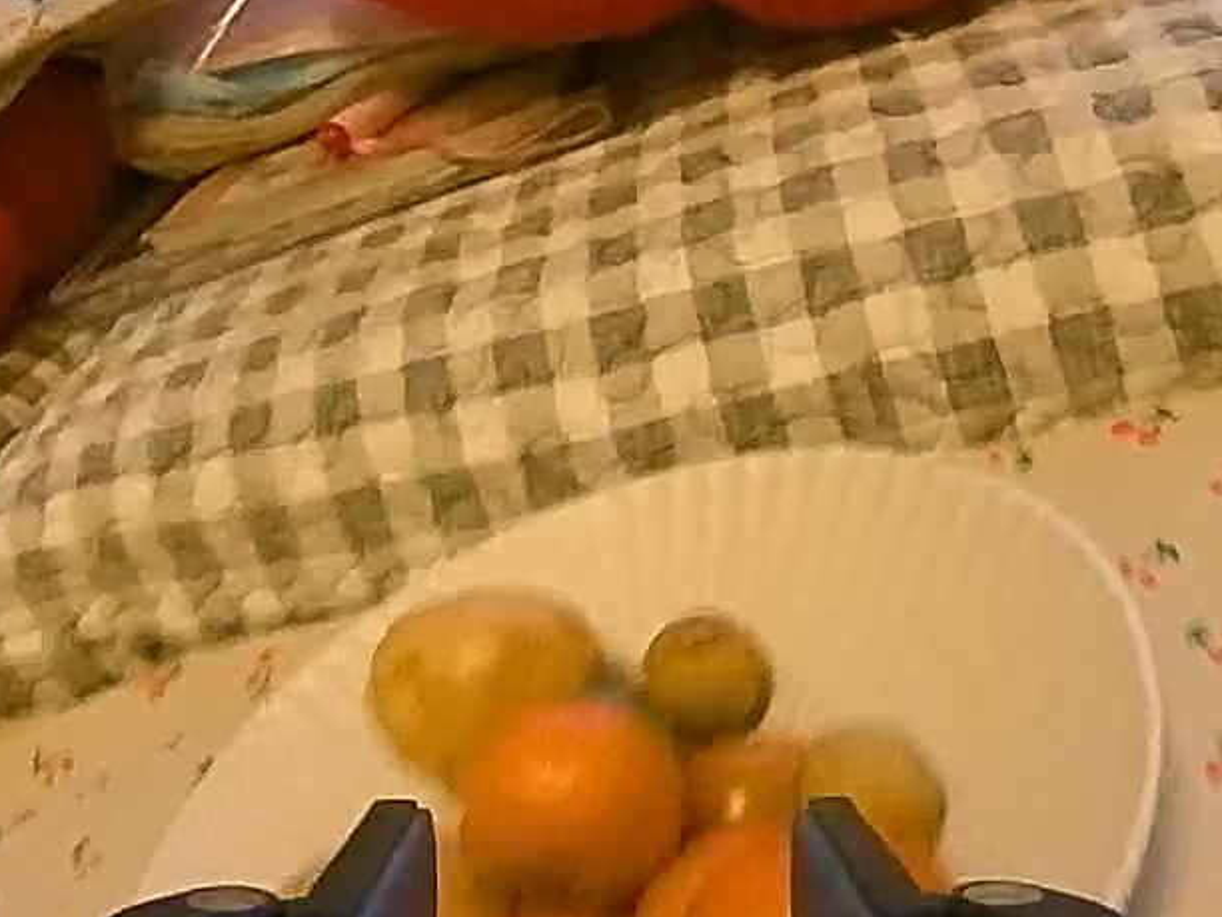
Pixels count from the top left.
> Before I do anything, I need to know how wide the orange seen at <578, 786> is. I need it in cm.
3.7
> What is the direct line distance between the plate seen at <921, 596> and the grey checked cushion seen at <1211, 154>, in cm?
16.0
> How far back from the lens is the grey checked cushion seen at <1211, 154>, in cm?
36.6
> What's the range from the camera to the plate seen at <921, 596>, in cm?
30.2
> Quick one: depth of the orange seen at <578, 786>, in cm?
24.4
